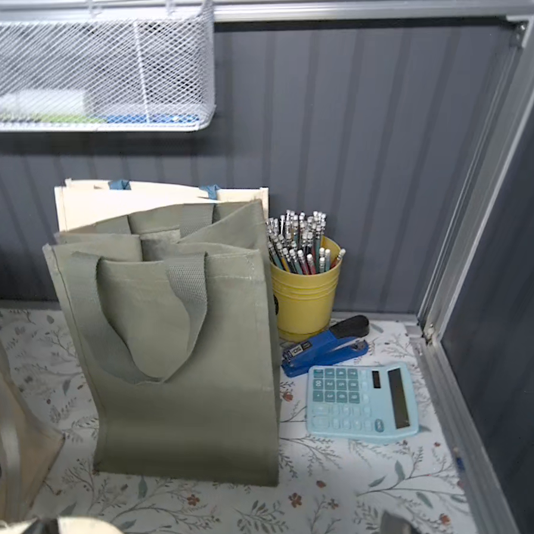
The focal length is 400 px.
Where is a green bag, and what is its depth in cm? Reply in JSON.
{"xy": [160, 276], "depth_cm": 39.3}
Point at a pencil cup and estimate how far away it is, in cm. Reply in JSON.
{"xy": [303, 294], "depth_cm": 59.3}
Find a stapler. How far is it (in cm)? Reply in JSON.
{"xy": [338, 343], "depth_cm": 64.3}
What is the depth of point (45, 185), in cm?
66.3
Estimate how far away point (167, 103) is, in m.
0.470
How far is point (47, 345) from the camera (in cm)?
71.5
